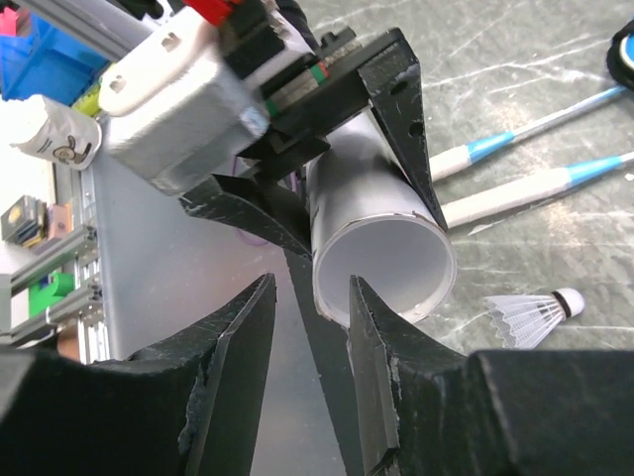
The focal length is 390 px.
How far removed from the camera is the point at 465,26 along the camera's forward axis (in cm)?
46.7

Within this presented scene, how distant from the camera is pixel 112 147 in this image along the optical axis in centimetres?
10.6

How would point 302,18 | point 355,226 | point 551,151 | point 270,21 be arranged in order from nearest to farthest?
point 270,21 → point 355,226 → point 302,18 → point 551,151

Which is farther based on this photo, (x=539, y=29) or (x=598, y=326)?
(x=539, y=29)

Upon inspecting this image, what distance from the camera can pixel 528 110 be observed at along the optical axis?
1.359ft

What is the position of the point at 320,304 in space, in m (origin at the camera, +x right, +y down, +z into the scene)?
(-0.002, 0.033, 0.186)

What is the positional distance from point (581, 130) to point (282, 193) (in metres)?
0.333

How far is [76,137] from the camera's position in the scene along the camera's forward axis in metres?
0.743

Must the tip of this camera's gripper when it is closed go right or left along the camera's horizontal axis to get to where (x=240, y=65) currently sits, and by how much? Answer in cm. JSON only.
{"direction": "left", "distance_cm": 1.8}

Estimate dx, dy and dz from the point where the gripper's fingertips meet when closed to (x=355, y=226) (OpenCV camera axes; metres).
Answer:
(0.018, -0.022, 0.017)

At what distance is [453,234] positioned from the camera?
0.427 m

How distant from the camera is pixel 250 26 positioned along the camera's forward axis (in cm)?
10.1

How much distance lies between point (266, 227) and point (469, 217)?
27.0 cm

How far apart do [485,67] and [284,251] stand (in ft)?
1.084

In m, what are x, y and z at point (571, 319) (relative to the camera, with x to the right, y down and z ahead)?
(0.231, 0.078, 0.360)

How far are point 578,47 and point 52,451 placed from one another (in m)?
0.517

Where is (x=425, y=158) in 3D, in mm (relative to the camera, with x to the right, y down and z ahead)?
(50, -39, 194)

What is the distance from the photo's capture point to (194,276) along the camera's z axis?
0.593 metres

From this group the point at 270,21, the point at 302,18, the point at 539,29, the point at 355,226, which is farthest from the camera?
the point at 539,29

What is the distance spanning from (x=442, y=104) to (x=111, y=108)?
423 mm

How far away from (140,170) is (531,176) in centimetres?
37.3

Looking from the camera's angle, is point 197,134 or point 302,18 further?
point 302,18

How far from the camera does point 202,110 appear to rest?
10.5cm

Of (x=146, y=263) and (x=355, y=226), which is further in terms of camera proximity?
(x=146, y=263)

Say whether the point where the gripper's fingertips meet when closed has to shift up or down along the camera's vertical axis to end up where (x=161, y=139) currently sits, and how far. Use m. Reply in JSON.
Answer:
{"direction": "up", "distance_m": 0.045}

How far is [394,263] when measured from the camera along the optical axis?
18.8 cm

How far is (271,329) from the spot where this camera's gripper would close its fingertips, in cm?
2.2
